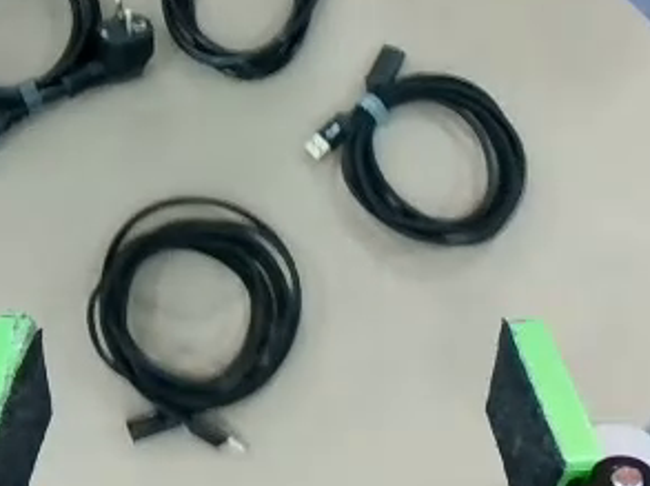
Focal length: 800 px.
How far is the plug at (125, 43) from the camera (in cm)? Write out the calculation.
Real span ≈ 4.6 cm
Edge pixels: (109, 78), (140, 14)
Apparent span = √((140 − 109)² + (78 − 14)²) = 71 px
Distance = focal length × real span ÷ apparent span = 800 × 4.6 ÷ 71 = 51.8 cm
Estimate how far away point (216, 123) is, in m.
0.527
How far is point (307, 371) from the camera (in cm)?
48.5
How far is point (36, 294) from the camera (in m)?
0.490
